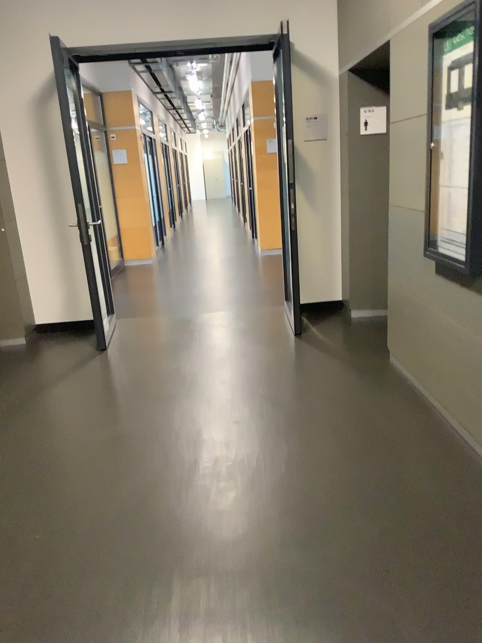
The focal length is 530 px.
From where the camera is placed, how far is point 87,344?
471 centimetres

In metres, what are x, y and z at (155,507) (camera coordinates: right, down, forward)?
(-0.38, 0.82, 2.35)

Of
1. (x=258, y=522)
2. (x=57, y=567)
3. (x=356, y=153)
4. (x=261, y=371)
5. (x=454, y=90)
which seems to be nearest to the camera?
(x=57, y=567)

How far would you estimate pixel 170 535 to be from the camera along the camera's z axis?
7.09 feet

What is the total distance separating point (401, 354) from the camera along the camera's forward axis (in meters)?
3.54

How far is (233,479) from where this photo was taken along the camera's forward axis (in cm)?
251

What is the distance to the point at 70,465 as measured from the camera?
8.96 feet

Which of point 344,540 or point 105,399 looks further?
point 105,399

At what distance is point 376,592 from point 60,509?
1383mm

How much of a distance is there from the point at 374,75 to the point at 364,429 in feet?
9.33

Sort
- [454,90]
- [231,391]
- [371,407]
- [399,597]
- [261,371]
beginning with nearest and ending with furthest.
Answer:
[399,597]
[454,90]
[371,407]
[231,391]
[261,371]

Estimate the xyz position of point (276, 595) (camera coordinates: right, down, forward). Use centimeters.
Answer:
(12, 94, 182)

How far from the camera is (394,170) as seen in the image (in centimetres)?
330

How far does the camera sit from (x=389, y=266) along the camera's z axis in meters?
3.68

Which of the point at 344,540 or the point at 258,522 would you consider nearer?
the point at 344,540

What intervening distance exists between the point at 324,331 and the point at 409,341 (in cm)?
126

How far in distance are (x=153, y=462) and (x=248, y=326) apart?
2252 mm

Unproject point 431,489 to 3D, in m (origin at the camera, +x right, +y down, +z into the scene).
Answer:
(0.83, 0.75, 2.34)

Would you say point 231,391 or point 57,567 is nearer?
point 57,567

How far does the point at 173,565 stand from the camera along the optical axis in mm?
1994

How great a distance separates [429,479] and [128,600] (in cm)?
139

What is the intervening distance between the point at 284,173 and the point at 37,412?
2487mm

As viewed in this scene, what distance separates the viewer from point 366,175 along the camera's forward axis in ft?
14.9
